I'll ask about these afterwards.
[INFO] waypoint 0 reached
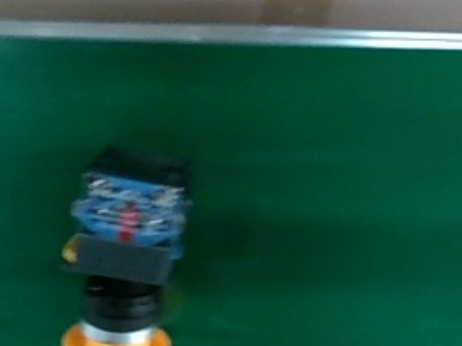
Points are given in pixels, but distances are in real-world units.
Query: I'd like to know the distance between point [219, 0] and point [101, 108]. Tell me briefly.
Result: roughly 83 mm
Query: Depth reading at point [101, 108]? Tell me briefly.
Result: Somewhere near 252 mm.
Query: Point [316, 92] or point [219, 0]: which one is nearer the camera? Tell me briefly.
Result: Point [316, 92], it seems.
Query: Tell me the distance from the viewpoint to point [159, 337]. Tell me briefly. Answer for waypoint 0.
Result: 268 mm.
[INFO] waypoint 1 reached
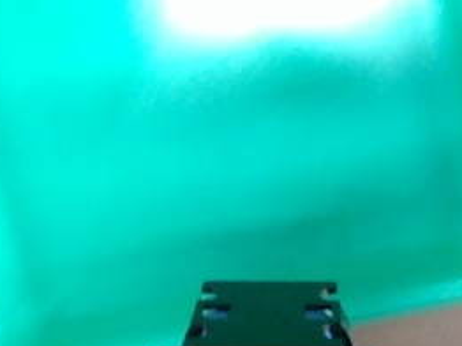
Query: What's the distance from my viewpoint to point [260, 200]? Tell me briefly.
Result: Estimated at 306 mm.
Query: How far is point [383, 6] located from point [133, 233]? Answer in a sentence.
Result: I get 150 mm.
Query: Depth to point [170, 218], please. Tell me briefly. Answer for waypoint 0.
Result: Close to 234 mm.
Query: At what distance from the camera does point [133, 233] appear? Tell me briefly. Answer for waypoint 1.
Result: Roughly 318 mm from the viewpoint.
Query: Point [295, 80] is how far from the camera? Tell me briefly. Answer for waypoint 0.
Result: Around 242 mm.
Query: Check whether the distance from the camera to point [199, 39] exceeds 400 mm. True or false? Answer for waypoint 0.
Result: false
